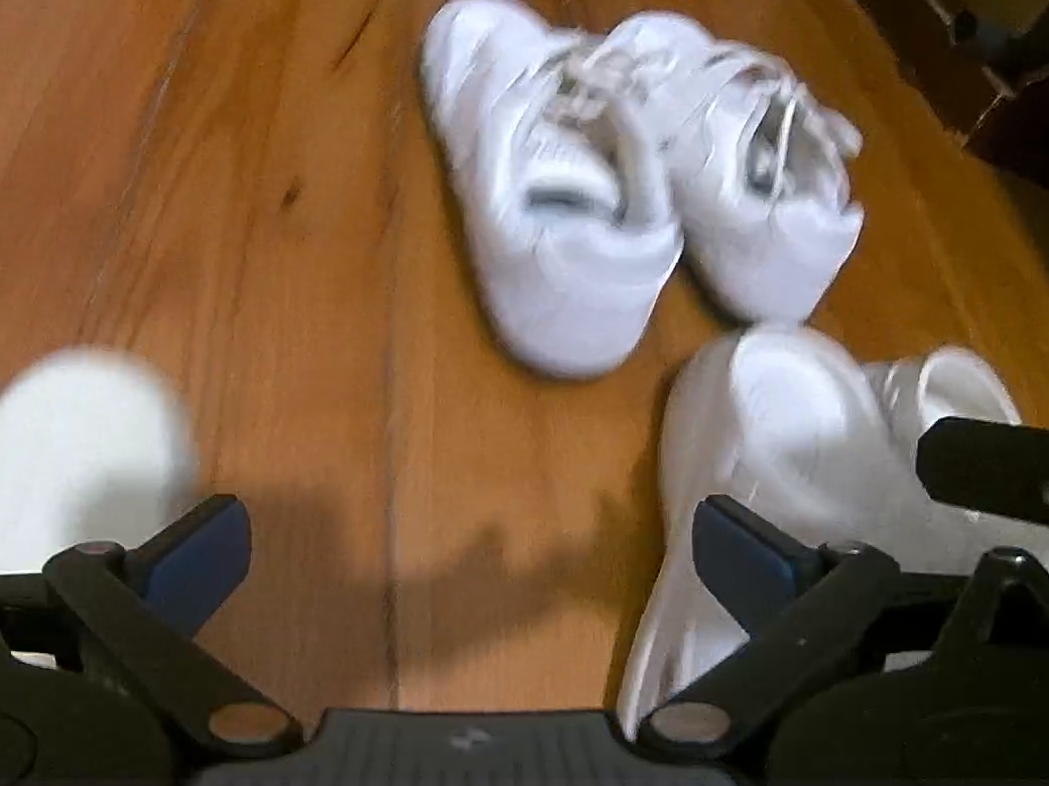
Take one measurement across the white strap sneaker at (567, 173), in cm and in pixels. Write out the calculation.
Real size ~ 9.6 cm
Endpoints: (460, 205), (658, 147)
Size in pixels = sqrt((658 - 460)**2 + (205 - 147)**2) = 206 px
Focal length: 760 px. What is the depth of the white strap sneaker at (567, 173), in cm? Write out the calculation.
Distance from the camera = focal length * real size / size in pixels = 760 * 9.6 / 206 = 35.4 cm
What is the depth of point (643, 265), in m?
0.312
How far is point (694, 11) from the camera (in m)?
0.664
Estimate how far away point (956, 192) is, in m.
0.621
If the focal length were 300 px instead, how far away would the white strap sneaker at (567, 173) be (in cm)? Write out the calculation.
Distance from the camera = focal length * real size / size in pixels = 300 * 9.6 / 206 = 14.0 cm
